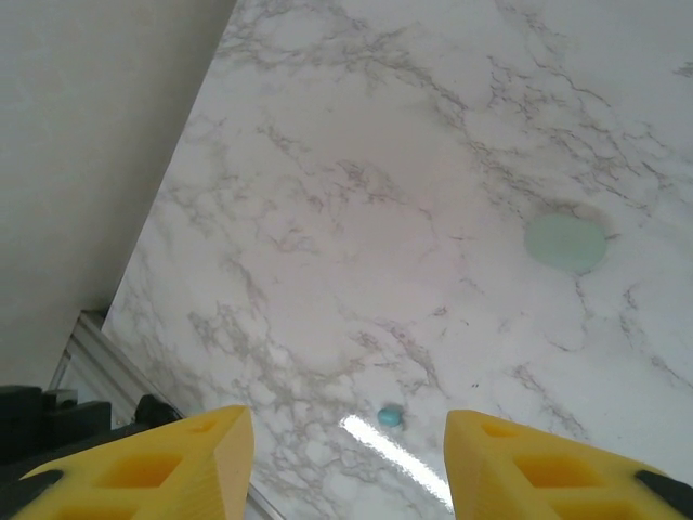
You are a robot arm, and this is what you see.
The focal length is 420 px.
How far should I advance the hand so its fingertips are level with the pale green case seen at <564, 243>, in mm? about 253mm
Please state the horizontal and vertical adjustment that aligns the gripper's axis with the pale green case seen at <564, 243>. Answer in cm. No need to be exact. right: 18cm, down: 7cm
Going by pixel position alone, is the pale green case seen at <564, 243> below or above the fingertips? above
